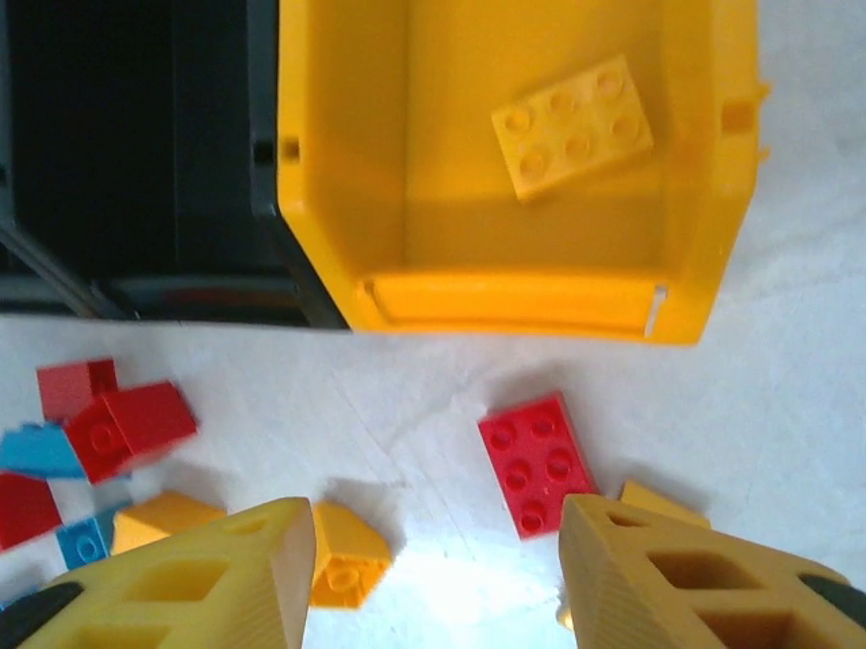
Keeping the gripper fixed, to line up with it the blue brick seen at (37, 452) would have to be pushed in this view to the right.
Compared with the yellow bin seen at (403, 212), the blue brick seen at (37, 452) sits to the left in the photo.
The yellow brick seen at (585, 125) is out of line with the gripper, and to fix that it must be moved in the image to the left.
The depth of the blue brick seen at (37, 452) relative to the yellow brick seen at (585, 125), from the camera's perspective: farther.
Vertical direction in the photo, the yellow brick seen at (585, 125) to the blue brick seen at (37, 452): down.
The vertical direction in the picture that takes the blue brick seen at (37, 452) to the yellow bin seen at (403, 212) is up.
